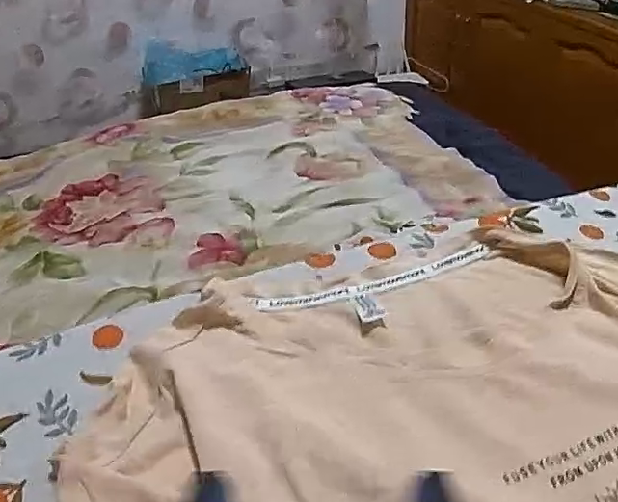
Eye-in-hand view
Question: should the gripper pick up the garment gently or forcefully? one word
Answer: gently

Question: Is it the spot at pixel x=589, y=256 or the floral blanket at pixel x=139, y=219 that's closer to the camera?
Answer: The spot at pixel x=589, y=256.

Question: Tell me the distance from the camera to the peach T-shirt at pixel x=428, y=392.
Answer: 30.9 cm.

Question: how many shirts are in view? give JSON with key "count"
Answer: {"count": 1}

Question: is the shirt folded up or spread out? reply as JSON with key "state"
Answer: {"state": "spread out"}

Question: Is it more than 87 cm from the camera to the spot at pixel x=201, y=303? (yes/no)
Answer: No.

